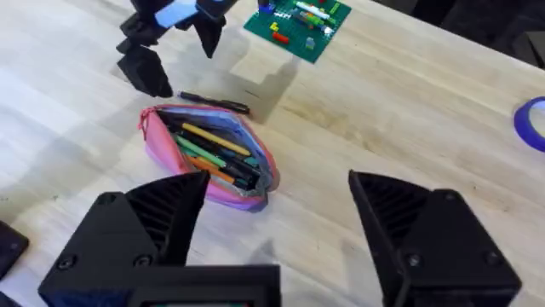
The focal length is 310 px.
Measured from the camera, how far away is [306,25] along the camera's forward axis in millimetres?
615

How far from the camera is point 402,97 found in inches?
22.19

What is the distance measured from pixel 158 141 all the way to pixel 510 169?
56.4cm

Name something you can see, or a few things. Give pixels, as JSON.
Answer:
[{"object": "black pen", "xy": [213, 101]}]

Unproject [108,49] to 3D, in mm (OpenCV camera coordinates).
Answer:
(-320, -190, 593)

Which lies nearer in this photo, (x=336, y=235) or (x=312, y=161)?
(x=336, y=235)

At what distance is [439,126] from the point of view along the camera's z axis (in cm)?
54.4

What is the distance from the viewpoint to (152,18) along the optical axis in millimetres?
392

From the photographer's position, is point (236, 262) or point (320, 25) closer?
point (236, 262)

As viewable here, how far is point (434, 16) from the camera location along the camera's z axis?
1486 millimetres

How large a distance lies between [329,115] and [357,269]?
0.835 feet

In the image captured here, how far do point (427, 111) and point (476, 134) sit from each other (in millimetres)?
90

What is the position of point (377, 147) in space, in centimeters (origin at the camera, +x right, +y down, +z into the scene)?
(17.2, -0.3, 52.8)

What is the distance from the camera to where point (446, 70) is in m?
0.586

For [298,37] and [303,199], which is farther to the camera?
[298,37]

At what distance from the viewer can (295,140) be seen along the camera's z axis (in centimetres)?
53.1

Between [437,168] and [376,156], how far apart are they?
0.100m

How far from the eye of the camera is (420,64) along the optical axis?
1.937 ft
